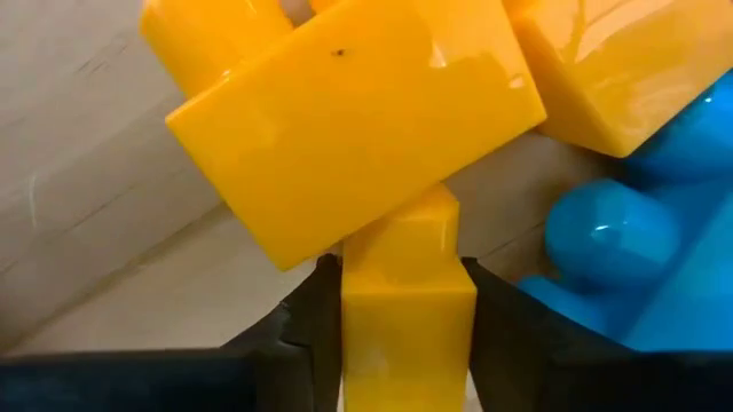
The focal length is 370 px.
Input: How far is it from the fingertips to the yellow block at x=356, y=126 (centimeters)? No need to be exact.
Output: 6 cm
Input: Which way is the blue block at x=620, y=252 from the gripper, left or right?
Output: right
